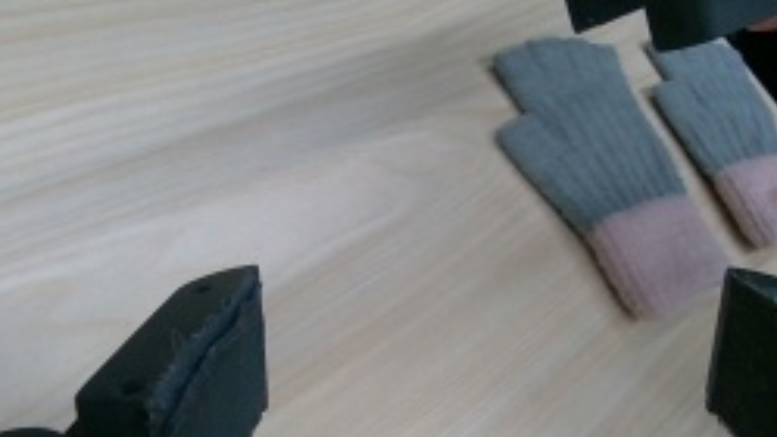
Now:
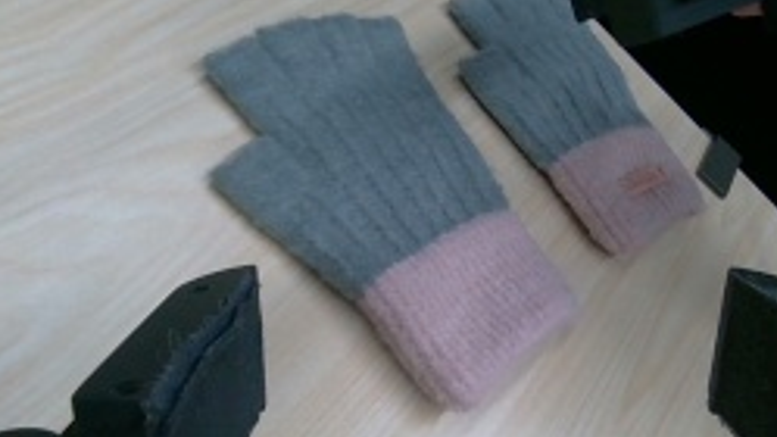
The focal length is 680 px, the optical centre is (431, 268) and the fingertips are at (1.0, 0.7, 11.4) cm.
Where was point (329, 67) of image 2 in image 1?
[571, 74]
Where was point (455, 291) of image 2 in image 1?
[653, 240]
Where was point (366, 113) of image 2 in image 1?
[594, 111]
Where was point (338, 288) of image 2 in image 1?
[573, 223]
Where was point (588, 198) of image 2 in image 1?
[742, 200]
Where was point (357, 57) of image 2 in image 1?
[589, 71]
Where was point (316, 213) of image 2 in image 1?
[563, 170]
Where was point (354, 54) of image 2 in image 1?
[587, 69]
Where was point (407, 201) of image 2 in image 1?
[621, 175]
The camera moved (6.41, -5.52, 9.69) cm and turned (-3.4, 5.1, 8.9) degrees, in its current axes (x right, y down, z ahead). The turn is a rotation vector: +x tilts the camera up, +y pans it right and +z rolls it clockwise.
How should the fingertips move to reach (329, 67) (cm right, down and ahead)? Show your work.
In image 1: (571, 74)
Lens distortion: small
Without the rotation = (571, 74) rotated by (3.4, -5.1, -8.9) degrees = (476, 17)
Parallax in x = 476 - 329 = 147 px
Pixels from centre = 476 - 431 = 45 px
Depth = (focal length × move right - pixels from centre × move ahead) / parallax = (680 × 6.41 - 45 × 9.69) / 147 = (4358.8 - 436.05) / 147 = 3922.75 / 147 = 26.7 cm
Right of the camera = (x - centre x) × depth / focal length = (329 - 431) × 26.7 / 680 = -4.0 cm
Down from the camera = (y - centre y) × depth / focal length = (67 - 268) × 26.7 / 680 = -7.9 cm
From the fingertips = (right, down, depth) - fingertips = (-4.0, -7.9, 26.7) - (1.0, 0.7, 11.4) = (-5.0, -8.6, 15.3) cm
Would the fingertips close on that exact spot? no
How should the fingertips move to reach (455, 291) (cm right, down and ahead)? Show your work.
In image 1: (653, 240)
Lens distortion: small
Without the rotation = (653, 240) rotated by (3.4, -5.1, -8.9) degrees = (579, 172)
Parallax in x = 579 - 455 = 124 px
Pixels from centre = 579 - 431 = 148 px
Depth = (focal length × move right - pixels from centre × move ahead) / parallax = (680 × 6.41 - 148 × 9.69) / 124 = (4358.8 - 1434.12) / 124 = 2924.68 / 124 = 23.6 cm
Right of the camera = (x - centre x) × depth / focal length = (455 - 431) × 23.6 / 680 = 0.8 cm
Down from the camera = (y - centre y) × depth / focal length = (291 - 268) × 23.6 / 680 = 0.8 cm
From the fingertips = (right, down, depth) - fingertips = (0.8, 0.8, 23.6) - (1.0, 0.7, 11.4) = (-0.2, 0.1, 12.2) cm
Would the fingertips close on that exact spot? no
